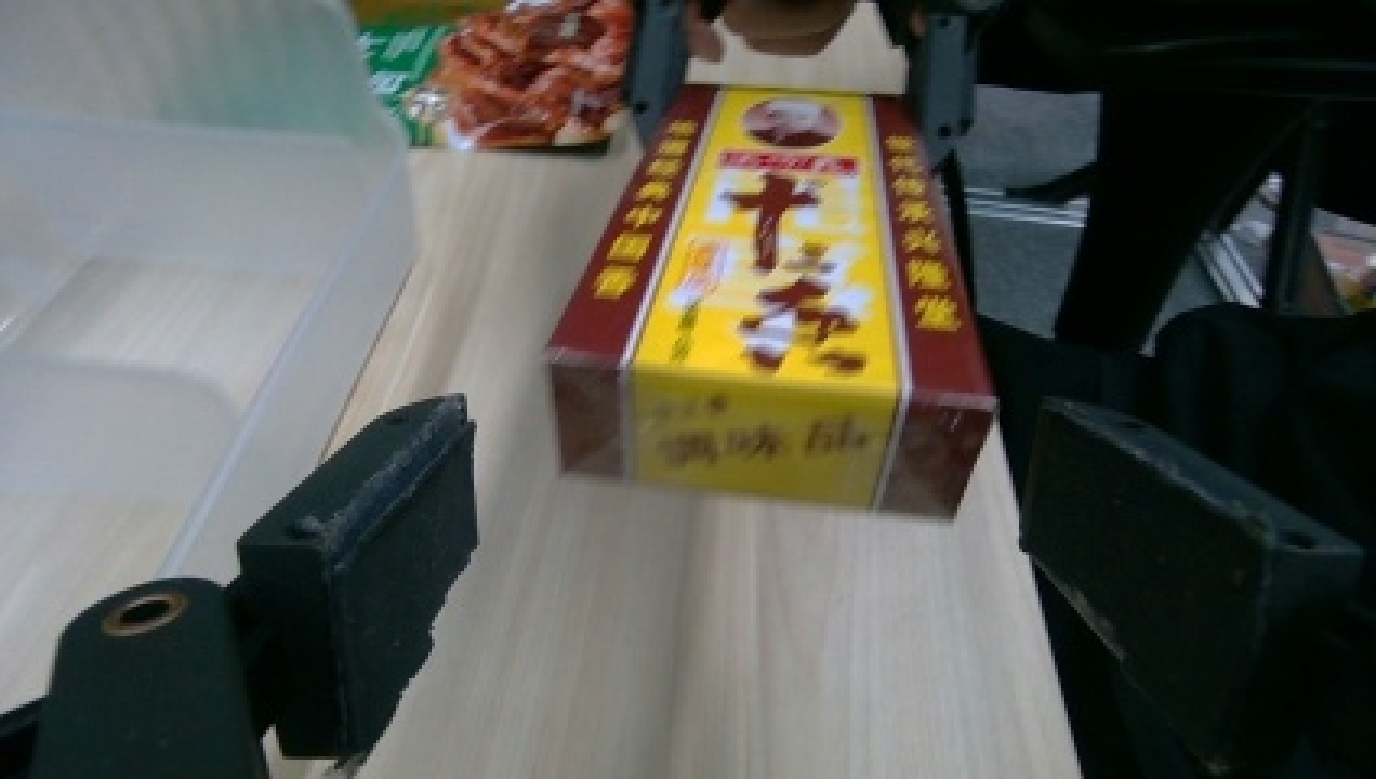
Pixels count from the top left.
Quick one: is the box at column 767, row 358 under 11 cm wide?
Yes
If I'm looking through this camera, how far away is the box at column 767, row 358 in cm?
10.6 cm
